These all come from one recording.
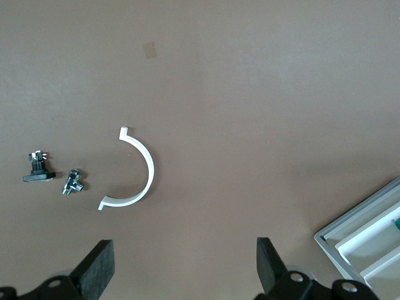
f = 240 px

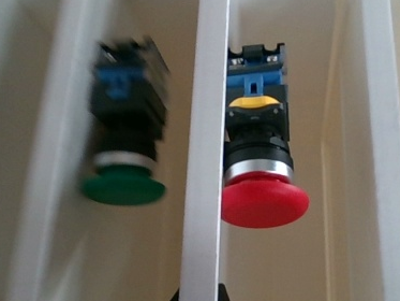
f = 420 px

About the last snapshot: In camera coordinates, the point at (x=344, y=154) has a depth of 216 millimetres.
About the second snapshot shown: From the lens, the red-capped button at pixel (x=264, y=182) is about 154 millimetres away.
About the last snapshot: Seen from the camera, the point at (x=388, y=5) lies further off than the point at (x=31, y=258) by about 27 millimetres.
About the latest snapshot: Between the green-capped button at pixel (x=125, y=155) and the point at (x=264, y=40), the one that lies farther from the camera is the point at (x=264, y=40).
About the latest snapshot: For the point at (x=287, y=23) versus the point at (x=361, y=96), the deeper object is the point at (x=287, y=23).
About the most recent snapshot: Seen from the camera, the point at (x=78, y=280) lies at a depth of 181 millimetres.
